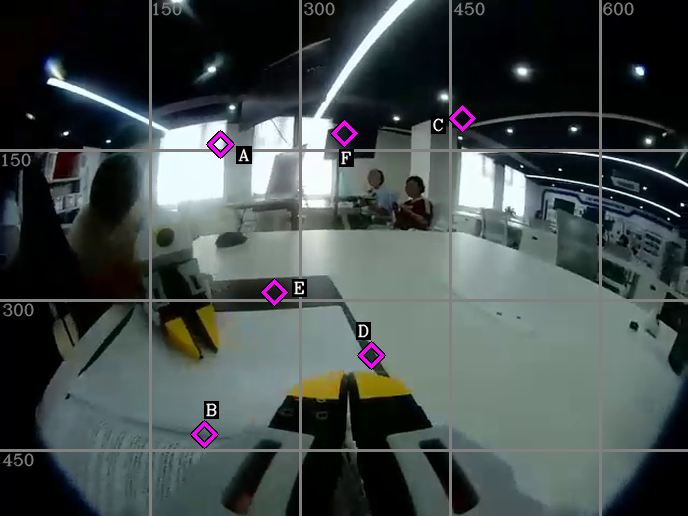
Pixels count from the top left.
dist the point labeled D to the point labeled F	216 cm
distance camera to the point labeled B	9 cm
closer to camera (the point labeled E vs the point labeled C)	the point labeled E
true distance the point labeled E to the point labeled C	477 cm
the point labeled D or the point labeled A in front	the point labeled D
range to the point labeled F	189 cm
